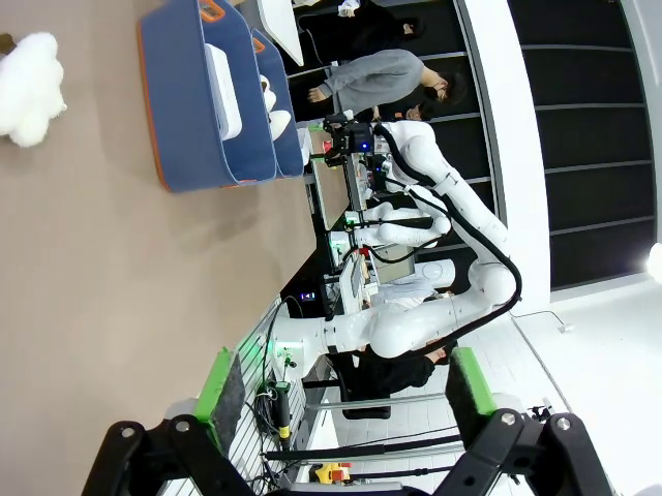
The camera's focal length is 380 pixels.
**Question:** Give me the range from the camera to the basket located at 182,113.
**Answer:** 15.4 inches.

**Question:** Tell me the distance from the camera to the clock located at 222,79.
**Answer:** 17.2 inches.

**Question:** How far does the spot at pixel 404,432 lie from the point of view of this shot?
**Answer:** 105.5 inches.

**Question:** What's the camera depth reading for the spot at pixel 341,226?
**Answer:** 100.7 inches.

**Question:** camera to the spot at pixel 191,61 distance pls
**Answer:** 14.6 inches.

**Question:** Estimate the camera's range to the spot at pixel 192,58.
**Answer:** 14.6 inches.

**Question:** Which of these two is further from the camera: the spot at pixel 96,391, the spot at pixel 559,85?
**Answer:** The spot at pixel 559,85.

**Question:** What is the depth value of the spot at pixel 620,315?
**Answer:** 129.9 inches.

